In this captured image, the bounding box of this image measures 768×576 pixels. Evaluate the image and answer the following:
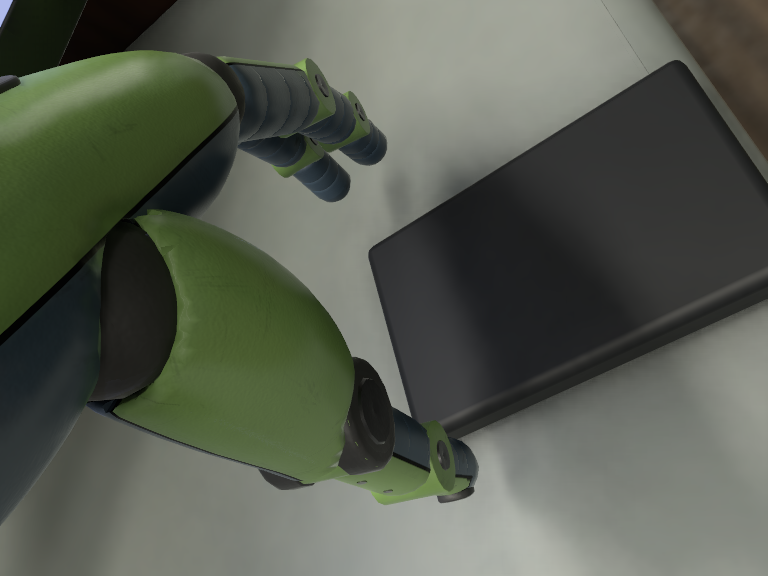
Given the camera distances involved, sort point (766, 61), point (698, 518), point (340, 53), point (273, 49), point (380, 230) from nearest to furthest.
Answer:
point (698, 518) → point (380, 230) → point (340, 53) → point (273, 49) → point (766, 61)

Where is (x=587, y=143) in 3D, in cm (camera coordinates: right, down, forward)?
(6.5, -4.7, 22.1)

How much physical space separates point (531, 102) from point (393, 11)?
10.0 centimetres

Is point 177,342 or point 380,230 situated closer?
point 177,342

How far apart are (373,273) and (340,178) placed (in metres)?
0.04

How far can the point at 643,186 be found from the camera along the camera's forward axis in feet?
0.67

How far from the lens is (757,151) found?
216mm

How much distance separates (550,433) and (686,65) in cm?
12.2

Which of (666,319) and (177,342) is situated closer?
(177,342)

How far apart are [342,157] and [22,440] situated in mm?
258

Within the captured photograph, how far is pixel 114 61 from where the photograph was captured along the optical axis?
0.10 meters

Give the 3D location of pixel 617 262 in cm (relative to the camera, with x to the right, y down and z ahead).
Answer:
(6.9, -0.8, 20.2)

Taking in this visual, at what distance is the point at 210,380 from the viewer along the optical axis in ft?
0.28

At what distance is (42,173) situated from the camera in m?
0.07

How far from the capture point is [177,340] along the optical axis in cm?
8.1

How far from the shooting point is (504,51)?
0.27 m

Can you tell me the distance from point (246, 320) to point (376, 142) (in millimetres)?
148

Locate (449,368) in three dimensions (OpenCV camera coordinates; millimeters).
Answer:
(21, 26, 224)

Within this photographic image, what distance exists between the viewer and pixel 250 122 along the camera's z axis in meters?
0.14

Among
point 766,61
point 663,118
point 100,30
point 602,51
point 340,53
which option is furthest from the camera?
point 766,61

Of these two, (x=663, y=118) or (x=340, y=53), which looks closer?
(x=663, y=118)

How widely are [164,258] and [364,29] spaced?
27.6 centimetres

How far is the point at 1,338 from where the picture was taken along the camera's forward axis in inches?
2.39
